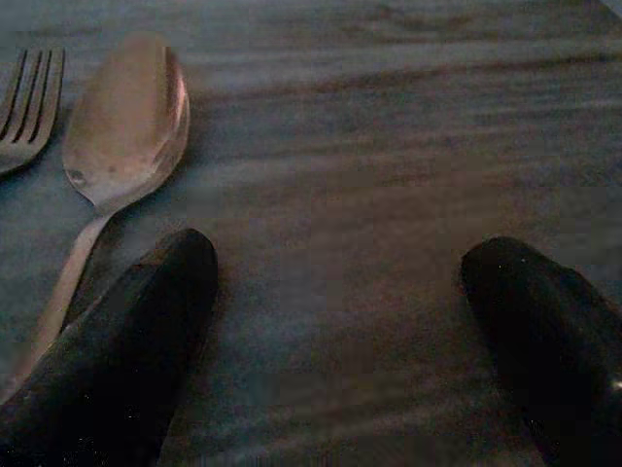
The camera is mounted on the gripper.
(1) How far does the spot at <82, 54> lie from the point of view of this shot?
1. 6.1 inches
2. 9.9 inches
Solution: 1. 6.1 inches
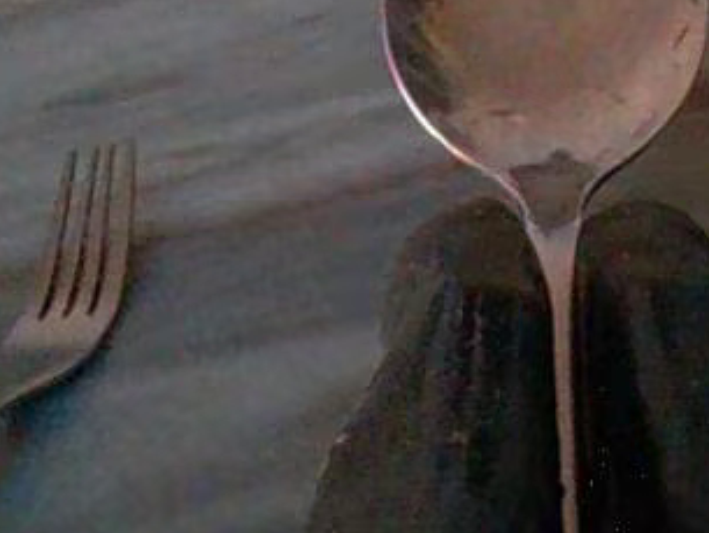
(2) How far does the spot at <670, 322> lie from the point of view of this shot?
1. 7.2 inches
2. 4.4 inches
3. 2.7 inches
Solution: 3. 2.7 inches
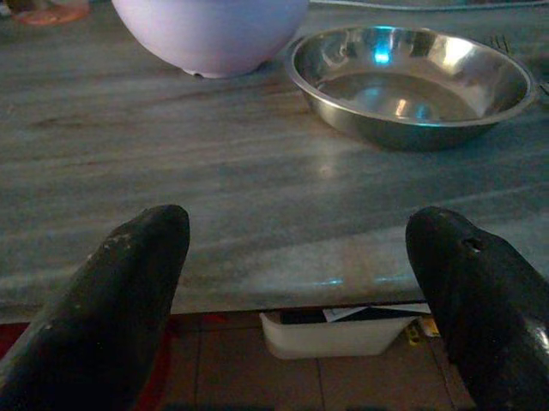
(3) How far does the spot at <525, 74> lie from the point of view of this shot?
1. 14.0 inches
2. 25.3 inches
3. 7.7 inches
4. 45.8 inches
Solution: 3. 7.7 inches
